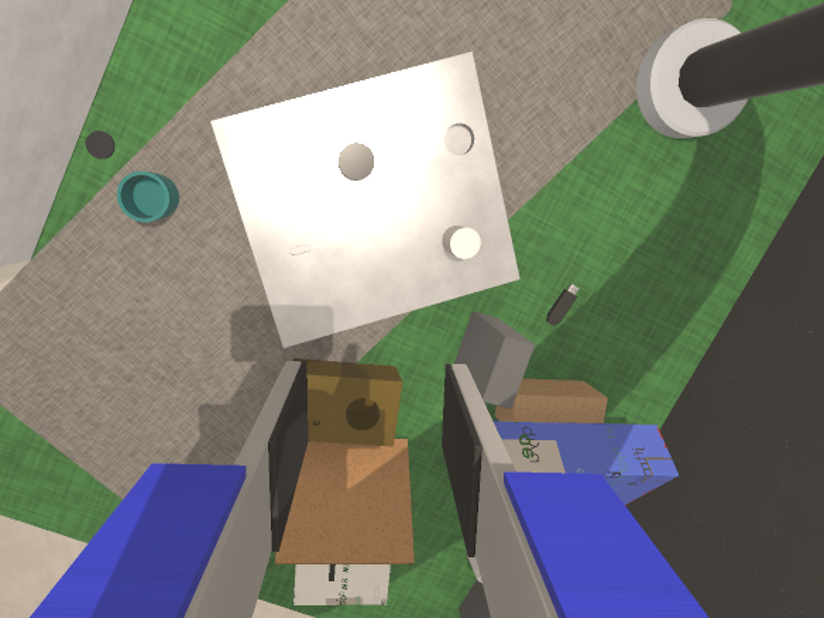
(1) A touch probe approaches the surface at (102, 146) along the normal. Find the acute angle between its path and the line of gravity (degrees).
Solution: 0
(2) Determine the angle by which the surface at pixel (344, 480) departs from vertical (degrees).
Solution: 47
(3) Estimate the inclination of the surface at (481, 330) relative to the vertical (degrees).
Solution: 0
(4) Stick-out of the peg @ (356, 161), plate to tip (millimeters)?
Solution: 9
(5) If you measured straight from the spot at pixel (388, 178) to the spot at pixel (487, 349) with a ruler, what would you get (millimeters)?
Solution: 154
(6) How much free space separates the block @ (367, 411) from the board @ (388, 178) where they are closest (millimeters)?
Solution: 14
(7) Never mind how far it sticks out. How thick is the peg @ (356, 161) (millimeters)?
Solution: 28
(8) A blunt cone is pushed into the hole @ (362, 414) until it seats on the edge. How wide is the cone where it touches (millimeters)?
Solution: 28
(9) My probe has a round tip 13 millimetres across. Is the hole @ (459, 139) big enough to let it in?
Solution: Yes.
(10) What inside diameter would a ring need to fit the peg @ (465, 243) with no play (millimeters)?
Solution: 24
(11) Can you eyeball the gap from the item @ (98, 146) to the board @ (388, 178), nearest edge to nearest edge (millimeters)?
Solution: 76
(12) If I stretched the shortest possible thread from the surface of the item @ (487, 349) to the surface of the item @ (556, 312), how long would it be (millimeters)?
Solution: 45
